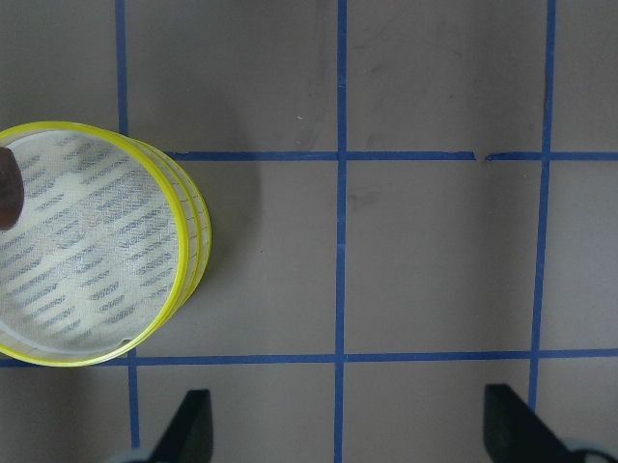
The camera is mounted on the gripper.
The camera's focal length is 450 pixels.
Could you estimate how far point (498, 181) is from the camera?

Approximately 51.3 cm

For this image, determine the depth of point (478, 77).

Approximately 49.9 cm

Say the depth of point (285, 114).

Approximately 49.6 cm

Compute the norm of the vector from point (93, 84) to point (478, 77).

Approximately 42.5 cm

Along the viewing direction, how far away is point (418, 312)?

Approximately 52.6 cm

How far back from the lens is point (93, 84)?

Approximately 48.5 cm

